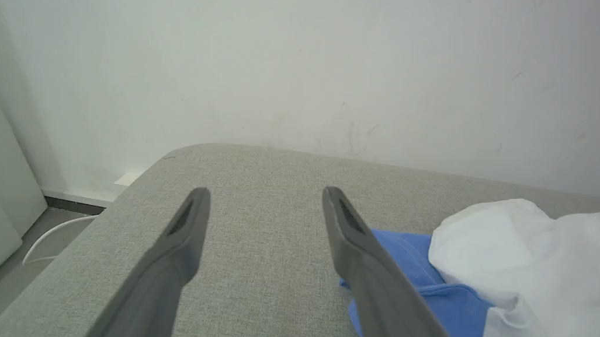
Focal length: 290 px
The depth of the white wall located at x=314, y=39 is 0.470 m.
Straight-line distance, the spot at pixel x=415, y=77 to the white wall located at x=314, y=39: 0.180 m.
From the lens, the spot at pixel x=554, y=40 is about 0.434 m away.
